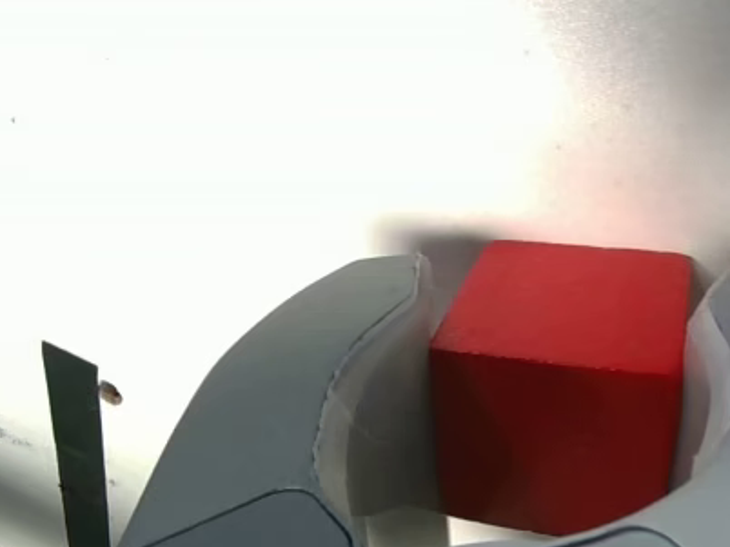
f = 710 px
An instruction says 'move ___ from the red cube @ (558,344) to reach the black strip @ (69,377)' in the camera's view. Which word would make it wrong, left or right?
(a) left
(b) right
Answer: (b)
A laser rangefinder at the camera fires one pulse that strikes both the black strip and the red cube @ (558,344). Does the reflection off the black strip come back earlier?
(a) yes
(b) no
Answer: (b)
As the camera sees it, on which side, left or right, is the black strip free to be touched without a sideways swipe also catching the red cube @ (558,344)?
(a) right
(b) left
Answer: (b)
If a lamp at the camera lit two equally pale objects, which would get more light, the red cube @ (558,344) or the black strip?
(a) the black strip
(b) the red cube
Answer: (b)
